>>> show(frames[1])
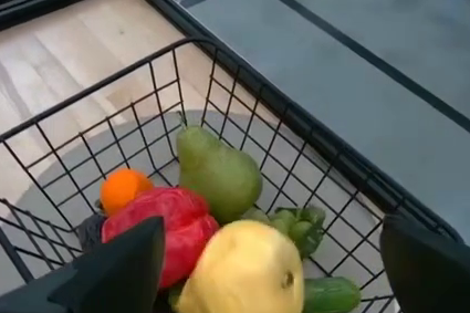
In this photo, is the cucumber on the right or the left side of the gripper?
Right
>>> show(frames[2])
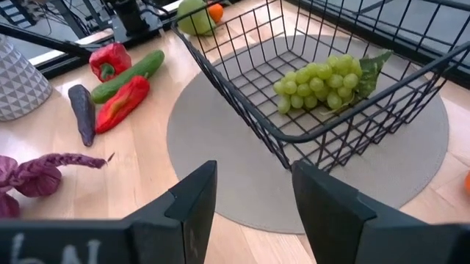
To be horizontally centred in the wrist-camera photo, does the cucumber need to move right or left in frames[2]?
Right
